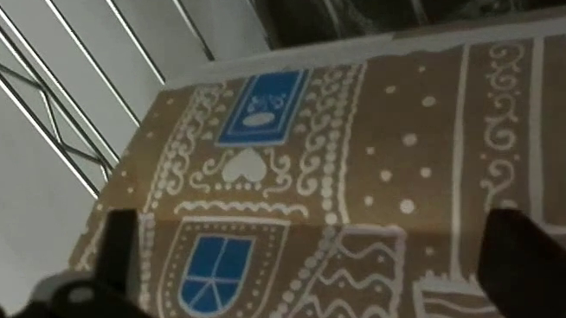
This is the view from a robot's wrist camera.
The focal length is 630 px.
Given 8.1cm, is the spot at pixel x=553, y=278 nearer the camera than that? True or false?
False

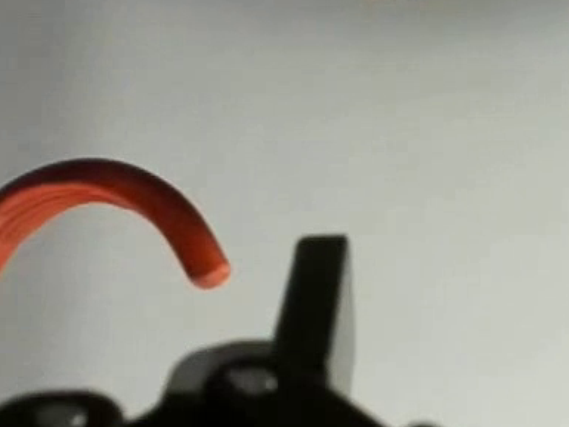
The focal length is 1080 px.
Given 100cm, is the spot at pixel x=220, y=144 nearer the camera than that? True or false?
True

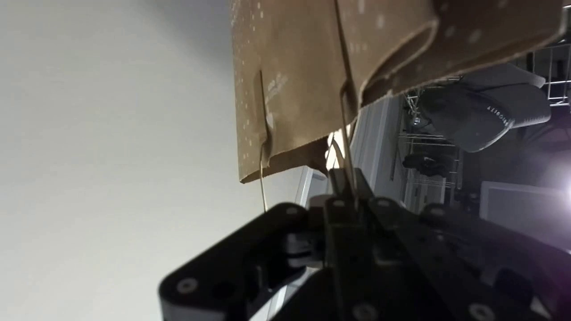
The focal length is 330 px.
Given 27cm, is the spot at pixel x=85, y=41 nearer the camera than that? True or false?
False

